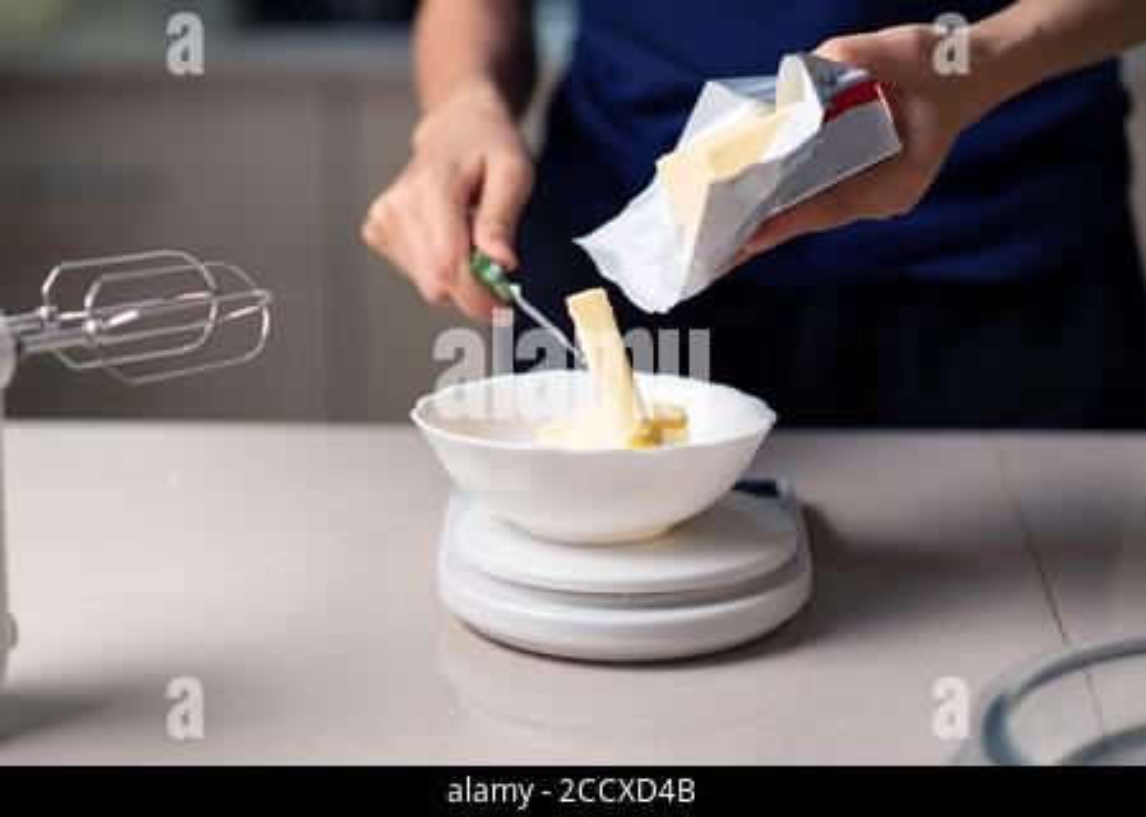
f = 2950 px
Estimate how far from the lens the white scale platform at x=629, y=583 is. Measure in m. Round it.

1.3 m

